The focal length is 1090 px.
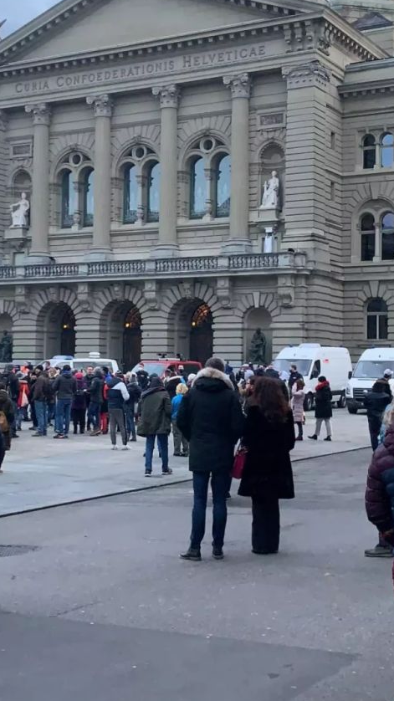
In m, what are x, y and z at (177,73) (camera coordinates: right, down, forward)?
(-0.94, -13.56, 53.05)

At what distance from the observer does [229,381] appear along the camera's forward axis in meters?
11.7

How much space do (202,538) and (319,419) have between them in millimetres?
18402

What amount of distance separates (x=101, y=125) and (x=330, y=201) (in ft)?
40.4

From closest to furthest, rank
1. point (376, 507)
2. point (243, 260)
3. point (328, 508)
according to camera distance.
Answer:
point (376, 507) → point (328, 508) → point (243, 260)

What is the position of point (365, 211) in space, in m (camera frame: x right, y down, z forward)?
(8.19, -6.80, 53.41)

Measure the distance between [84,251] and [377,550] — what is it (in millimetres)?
45554

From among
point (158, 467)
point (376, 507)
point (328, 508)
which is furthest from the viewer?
point (158, 467)

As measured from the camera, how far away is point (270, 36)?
50.5 metres

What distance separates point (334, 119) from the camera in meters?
52.4

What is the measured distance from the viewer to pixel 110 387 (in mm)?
27754

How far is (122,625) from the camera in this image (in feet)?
28.2

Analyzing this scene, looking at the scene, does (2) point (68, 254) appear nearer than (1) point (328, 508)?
No

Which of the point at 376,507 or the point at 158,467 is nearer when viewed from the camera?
the point at 376,507

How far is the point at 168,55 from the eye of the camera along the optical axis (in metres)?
53.1

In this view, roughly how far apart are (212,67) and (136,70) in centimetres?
433

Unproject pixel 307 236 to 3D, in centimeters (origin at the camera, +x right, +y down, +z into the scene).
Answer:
(501, -519, 4968)

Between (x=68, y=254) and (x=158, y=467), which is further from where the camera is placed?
(x=68, y=254)

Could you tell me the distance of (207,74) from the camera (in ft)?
171

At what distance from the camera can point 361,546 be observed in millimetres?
12461

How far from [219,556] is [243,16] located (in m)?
43.5

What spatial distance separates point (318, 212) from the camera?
5043 centimetres

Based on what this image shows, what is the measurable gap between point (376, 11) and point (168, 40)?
14647mm
